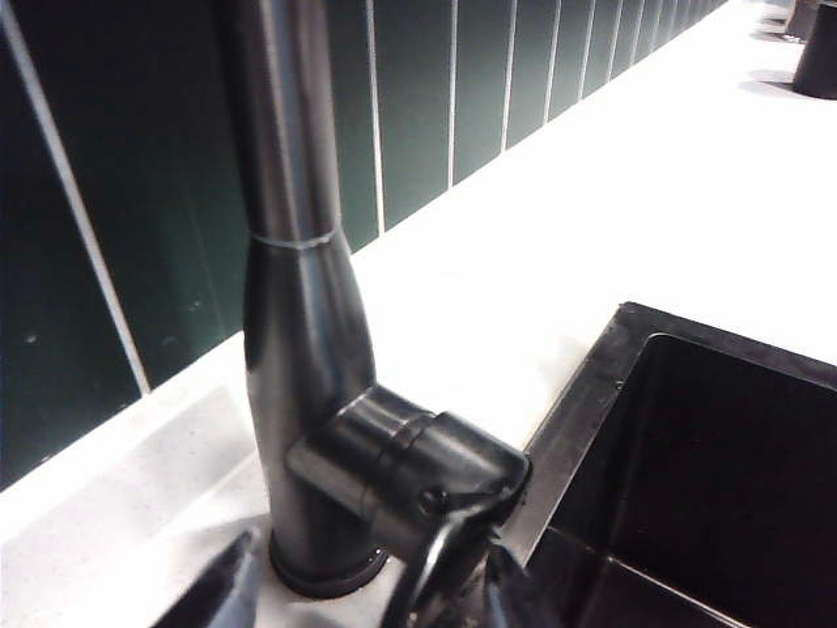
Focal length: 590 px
Counting only the direction the gripper points, the thin lever located at (x=440, y=565) is ahead of the jaw tips by 0.033 metres.
To line the gripper up with the thin lever located at (x=440, y=565), it needs to move 0.011 metres to the right.
To be aimed dead at the thin lever located at (x=440, y=565), I should move in my camera view down.
